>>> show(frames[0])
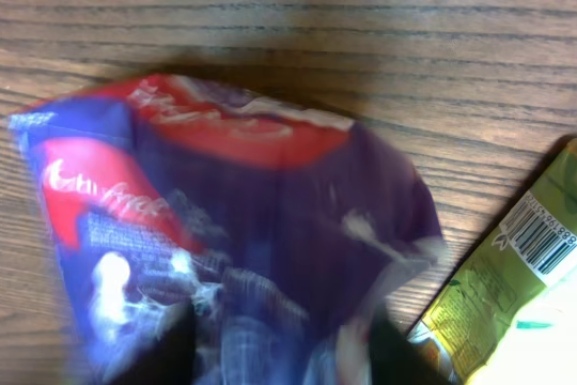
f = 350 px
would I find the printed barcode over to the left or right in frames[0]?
Right.
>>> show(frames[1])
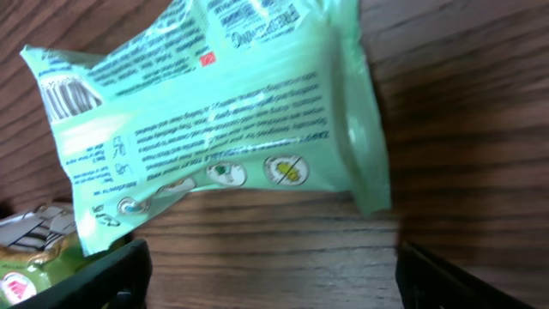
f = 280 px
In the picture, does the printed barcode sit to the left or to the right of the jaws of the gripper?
Left.
